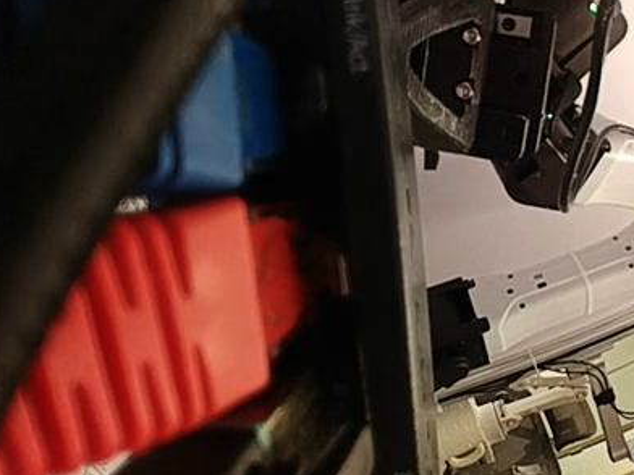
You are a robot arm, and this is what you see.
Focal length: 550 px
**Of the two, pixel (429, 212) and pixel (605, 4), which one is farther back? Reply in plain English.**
Pixel (429, 212) is the farther one.

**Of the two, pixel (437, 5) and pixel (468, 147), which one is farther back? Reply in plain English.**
Pixel (468, 147) is the farther one.

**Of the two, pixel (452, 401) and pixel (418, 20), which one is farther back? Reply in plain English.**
Pixel (452, 401) is the farther one.

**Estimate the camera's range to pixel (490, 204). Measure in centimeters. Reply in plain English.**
Somewhere near 68.8 cm.

